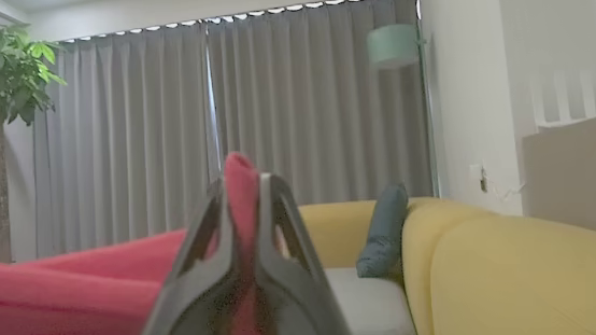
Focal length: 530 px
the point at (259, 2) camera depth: 3.72 metres
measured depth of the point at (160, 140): 3.83 metres
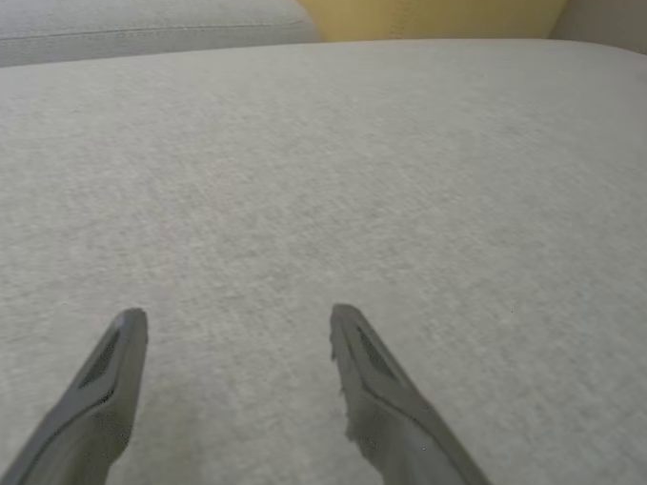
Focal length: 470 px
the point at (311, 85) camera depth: 0.26 metres
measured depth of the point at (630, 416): 0.13 metres
